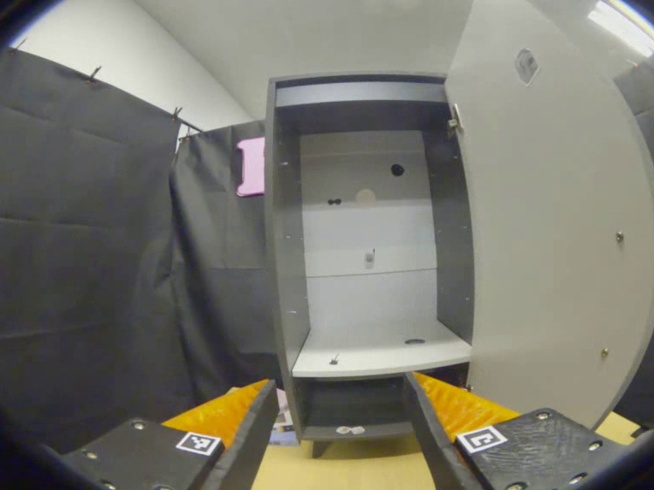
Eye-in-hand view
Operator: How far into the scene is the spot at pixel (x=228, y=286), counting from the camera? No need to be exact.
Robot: 100 centimetres
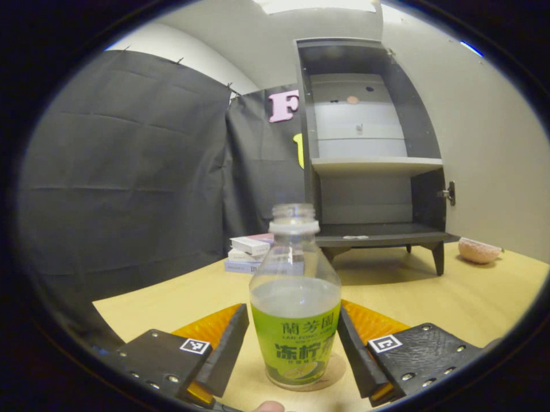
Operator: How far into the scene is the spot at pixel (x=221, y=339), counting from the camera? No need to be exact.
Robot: 8 centimetres
